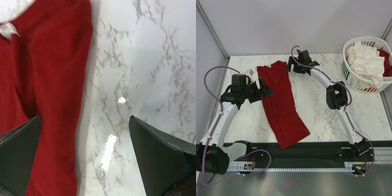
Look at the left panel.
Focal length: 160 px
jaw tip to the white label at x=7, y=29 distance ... 18cm.
